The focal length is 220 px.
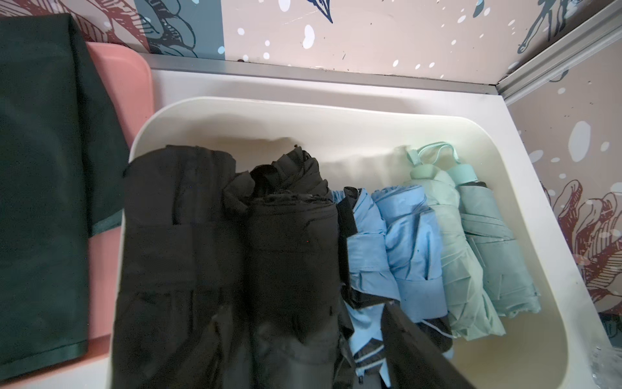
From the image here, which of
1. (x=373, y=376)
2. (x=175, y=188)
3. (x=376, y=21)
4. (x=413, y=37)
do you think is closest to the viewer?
(x=175, y=188)

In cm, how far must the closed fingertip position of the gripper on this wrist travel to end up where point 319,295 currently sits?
3.3

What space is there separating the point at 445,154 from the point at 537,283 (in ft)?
0.52

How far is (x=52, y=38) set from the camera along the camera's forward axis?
19.5 centimetres

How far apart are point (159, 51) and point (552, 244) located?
63.9 cm

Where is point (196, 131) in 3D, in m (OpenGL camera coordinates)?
(-0.095, 0.047, -0.187)

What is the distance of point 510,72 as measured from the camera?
466 mm

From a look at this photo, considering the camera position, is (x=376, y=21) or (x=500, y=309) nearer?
(x=500, y=309)

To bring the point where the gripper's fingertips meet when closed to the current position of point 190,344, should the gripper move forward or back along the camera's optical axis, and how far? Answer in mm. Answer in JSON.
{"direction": "back", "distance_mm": 25}

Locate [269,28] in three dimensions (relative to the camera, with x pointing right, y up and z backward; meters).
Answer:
(-0.049, 0.198, -0.285)

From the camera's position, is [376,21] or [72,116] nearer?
[72,116]

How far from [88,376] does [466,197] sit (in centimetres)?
38.4

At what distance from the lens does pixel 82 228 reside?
17.4cm

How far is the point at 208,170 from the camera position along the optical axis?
0.12 metres

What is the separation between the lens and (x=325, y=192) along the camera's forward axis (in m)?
0.20

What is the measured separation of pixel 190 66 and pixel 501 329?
0.44 m

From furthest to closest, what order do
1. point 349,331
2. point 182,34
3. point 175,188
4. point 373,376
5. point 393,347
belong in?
point 182,34 > point 373,376 > point 349,331 > point 175,188 > point 393,347

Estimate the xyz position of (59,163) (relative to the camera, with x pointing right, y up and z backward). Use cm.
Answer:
(-20.5, 2.0, -18.0)

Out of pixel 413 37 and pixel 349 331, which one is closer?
pixel 349 331

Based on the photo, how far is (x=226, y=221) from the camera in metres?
0.12

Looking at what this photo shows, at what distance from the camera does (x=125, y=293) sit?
0.10m

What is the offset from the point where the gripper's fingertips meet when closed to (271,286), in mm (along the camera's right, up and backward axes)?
(-21, -2, -32)

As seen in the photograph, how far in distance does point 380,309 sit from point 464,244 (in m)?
0.13

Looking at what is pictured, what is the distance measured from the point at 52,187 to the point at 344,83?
35.2 centimetres

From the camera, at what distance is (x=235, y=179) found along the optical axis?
0.13 m

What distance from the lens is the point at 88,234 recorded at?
17.8cm

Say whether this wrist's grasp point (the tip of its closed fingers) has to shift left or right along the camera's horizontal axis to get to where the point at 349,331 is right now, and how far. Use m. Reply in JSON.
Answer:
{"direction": "right", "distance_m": 0.030}
